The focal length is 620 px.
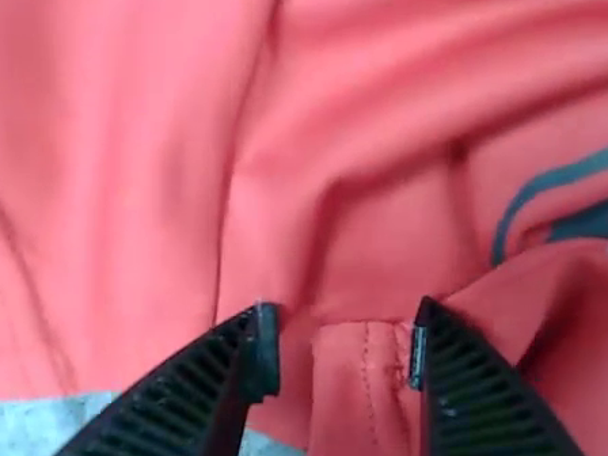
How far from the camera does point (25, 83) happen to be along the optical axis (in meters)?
0.117

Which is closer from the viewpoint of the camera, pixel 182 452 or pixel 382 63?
pixel 182 452

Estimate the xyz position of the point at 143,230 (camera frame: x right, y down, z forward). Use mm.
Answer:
(-33, 0, 125)

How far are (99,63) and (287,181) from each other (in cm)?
4.2

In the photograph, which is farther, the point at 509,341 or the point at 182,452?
the point at 509,341

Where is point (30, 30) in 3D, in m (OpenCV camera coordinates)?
(-0.050, -0.036, 0.114)

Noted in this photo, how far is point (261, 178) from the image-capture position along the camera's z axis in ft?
0.399

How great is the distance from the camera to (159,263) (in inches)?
5.02

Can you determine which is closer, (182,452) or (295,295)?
(182,452)

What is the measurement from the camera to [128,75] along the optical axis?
11.6cm

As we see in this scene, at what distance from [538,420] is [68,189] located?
0.096 m

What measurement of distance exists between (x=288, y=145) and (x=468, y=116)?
34mm

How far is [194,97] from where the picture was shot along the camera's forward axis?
11.5cm

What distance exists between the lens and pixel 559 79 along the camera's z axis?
0.111 meters

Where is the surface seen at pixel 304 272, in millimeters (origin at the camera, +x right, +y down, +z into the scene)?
(0, 9, 128)

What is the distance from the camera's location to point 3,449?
0.155m

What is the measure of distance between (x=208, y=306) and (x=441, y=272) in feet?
0.164

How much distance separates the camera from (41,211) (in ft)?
0.414

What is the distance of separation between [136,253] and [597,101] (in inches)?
3.70

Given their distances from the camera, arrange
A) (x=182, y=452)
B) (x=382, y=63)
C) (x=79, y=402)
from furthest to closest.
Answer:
(x=79, y=402) → (x=382, y=63) → (x=182, y=452)

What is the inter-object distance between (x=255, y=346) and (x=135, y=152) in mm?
44

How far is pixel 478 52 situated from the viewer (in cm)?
11.2

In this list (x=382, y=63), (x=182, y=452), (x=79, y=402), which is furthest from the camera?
(x=79, y=402)
